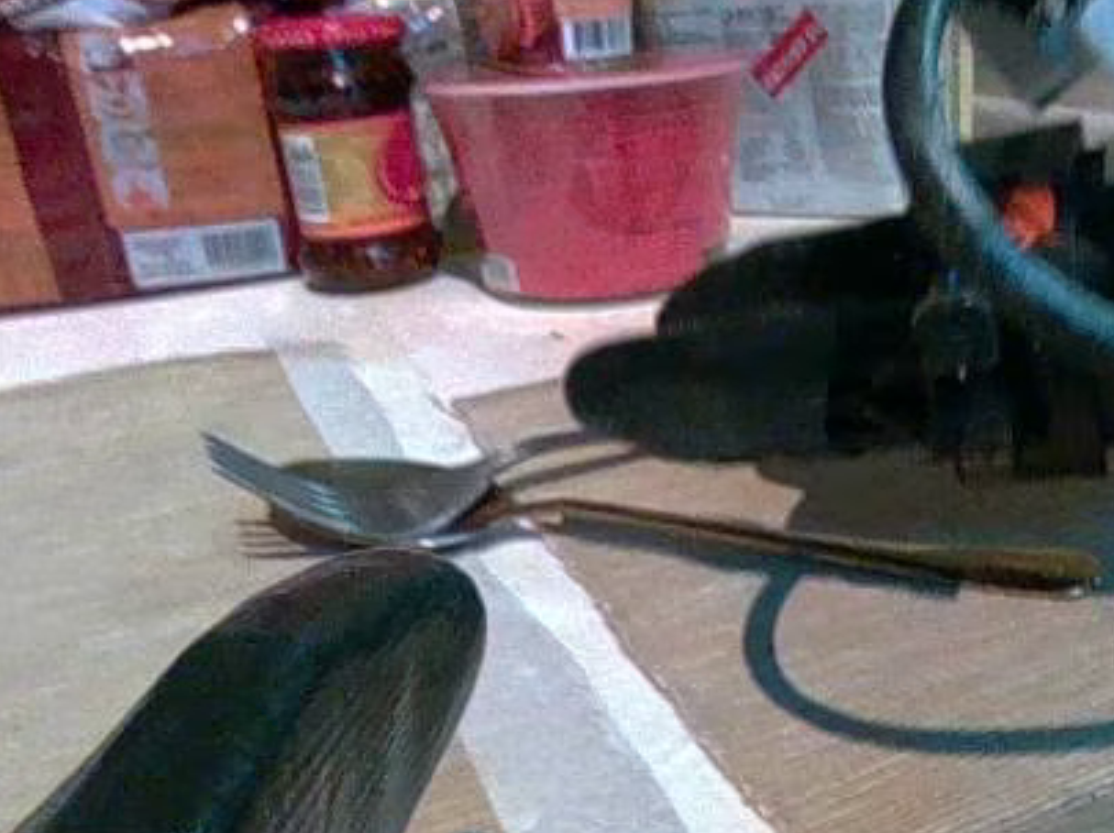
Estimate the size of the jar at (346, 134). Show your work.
True size ≈ 10.3 cm
Edge pixels: (327, 15), (372, 286)
Size in the image = sqrt((372 - 327)^2 + (286 - 15)^2) = 275 px
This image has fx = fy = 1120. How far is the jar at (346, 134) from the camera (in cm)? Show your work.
Distance = focal length * true size / size in the image = 1120 * 10.3 / 275 = 41.9 cm
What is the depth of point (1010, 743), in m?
0.183
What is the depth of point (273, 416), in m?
0.337
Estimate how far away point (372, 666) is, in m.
0.080
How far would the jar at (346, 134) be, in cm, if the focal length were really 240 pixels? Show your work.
Distance = focal length * true size / size in the image = 240 * 10.3 / 275 = 9.0 cm
